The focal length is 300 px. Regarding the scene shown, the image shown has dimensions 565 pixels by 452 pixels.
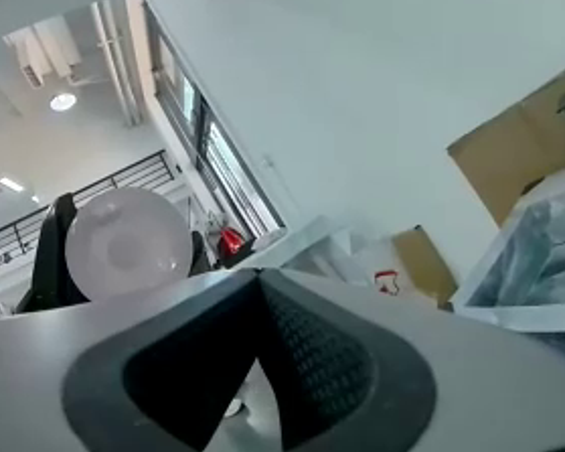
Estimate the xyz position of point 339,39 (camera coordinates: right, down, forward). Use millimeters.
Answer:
(228, -693, 1003)

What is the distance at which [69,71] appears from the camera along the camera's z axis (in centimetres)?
457.7

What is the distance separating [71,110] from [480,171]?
275.27 inches

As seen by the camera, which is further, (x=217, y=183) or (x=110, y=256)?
(x=217, y=183)

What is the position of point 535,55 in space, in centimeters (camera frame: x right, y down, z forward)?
(62.5, -35.7, 54.0)

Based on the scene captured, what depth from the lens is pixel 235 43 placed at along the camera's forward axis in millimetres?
1644

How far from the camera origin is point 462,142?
85.5 cm

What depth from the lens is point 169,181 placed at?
6241mm

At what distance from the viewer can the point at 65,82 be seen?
185.89 inches

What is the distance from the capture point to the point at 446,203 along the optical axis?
1.078m

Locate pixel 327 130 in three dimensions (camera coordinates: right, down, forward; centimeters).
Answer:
(22.1, -45.1, 142.2)

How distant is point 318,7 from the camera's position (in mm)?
972

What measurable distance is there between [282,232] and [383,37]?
113.3 cm

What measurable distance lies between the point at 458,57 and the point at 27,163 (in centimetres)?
720.6

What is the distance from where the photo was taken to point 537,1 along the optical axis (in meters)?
0.451

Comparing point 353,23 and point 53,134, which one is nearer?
point 353,23

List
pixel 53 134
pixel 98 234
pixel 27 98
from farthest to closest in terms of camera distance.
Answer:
pixel 53 134 → pixel 27 98 → pixel 98 234

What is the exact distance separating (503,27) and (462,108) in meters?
0.273

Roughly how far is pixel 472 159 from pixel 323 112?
72.9cm

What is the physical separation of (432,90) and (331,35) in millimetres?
468

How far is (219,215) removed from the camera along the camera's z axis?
17.581 ft

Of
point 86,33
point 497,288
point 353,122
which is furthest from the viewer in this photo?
point 86,33

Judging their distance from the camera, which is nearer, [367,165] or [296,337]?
[296,337]
